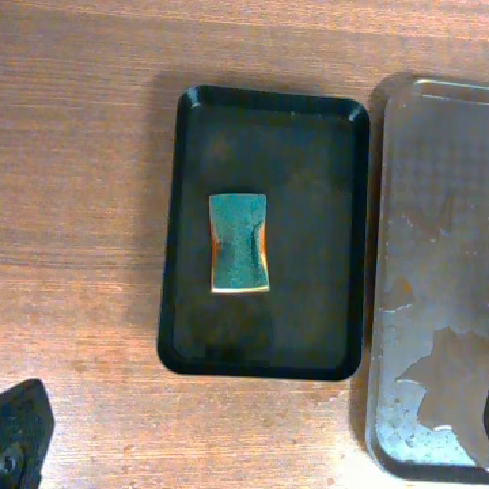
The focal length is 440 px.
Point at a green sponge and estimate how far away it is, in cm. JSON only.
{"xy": [238, 209], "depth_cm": 42.4}
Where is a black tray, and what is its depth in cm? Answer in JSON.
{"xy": [275, 144], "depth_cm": 46.2}
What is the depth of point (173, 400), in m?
0.426
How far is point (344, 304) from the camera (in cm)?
45.1
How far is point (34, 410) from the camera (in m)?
0.090
